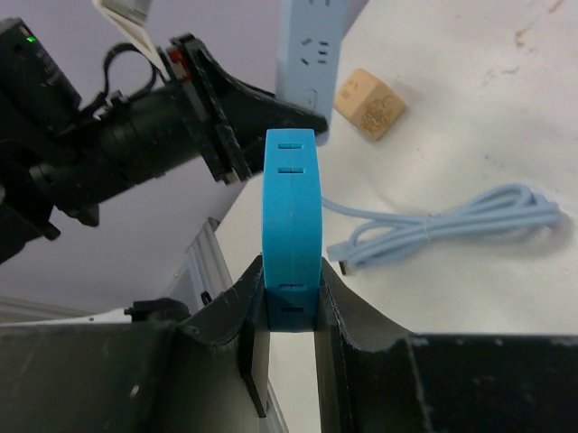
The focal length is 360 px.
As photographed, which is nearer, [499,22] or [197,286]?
[499,22]

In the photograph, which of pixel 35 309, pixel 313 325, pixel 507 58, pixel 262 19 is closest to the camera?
pixel 313 325

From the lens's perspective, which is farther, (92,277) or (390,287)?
(92,277)

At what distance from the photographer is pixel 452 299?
30.4 centimetres

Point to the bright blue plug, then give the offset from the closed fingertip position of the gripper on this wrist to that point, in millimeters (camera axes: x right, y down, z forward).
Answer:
(291, 207), offset (0, -22, -47)

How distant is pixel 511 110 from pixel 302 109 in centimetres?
19.9

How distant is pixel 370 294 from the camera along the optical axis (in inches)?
14.58

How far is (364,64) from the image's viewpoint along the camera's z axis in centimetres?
51.4

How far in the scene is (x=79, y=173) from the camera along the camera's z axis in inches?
9.23

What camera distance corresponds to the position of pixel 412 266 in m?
0.345

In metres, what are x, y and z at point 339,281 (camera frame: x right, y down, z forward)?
(0.013, 0.019, 0.112)

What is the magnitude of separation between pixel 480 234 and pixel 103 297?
27.55 inches

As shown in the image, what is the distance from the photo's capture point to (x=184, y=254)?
736 mm

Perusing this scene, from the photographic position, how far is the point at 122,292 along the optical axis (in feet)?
2.384

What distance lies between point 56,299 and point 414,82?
727 millimetres

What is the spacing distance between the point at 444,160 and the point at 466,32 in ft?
0.519

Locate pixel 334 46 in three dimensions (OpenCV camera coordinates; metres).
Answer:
(0.029, -0.132, 0.266)

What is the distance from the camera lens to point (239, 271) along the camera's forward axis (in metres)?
0.573
